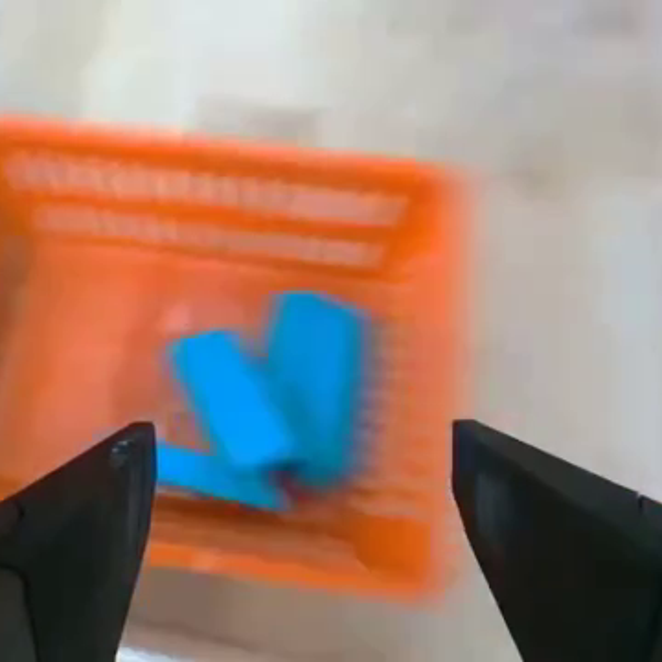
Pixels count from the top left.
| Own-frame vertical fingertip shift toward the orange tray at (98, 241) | Up |
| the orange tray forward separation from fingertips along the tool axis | 12 cm |
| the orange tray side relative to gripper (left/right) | Left |
